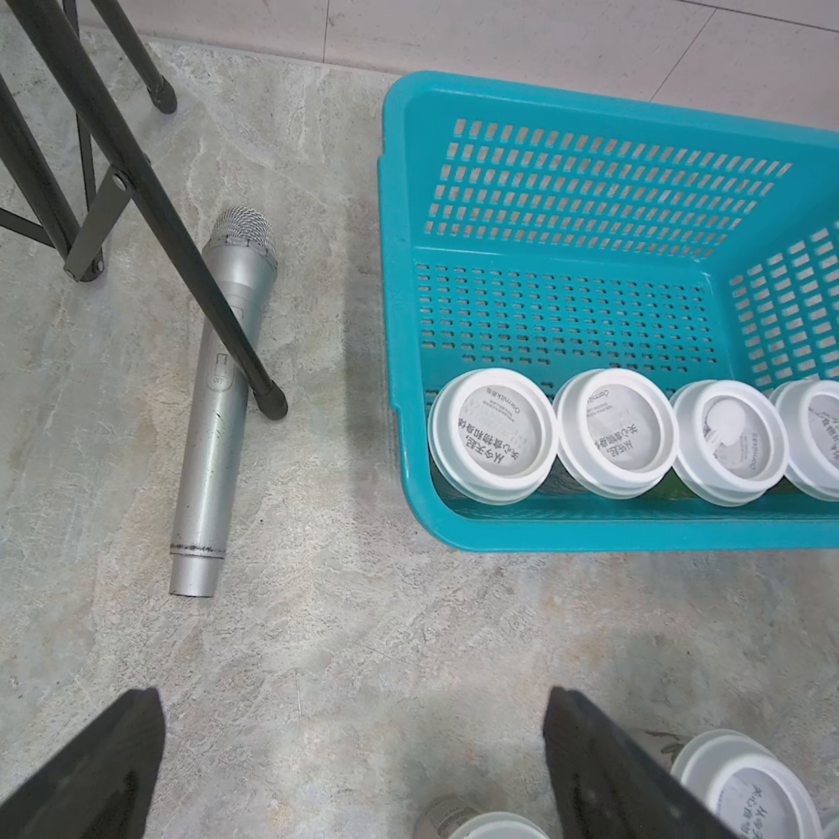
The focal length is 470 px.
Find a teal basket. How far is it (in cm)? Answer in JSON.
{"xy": [670, 242], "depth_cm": 38.1}
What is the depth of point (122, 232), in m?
0.334
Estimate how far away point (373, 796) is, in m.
0.263
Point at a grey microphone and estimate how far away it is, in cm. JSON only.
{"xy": [237, 254], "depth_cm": 29.2}
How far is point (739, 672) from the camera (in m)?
0.314
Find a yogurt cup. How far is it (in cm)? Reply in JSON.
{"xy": [493, 421], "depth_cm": 25.9}
